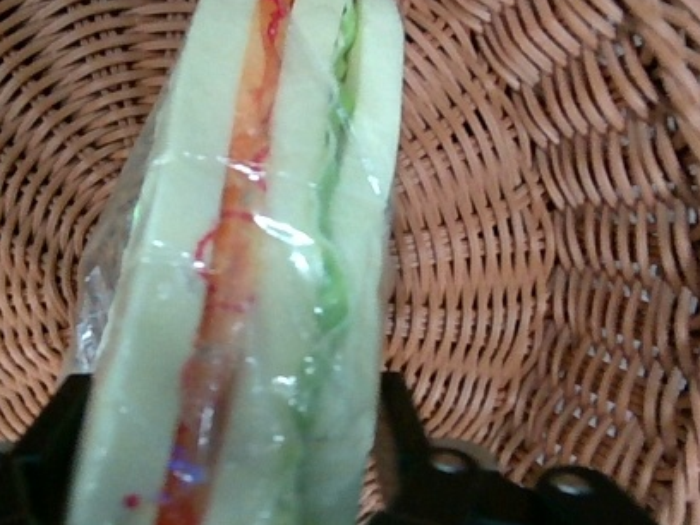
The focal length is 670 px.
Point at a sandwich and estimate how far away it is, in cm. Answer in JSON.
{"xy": [229, 424], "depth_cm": 10.9}
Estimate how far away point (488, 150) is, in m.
0.19
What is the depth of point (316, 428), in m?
0.12
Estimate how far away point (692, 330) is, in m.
0.16
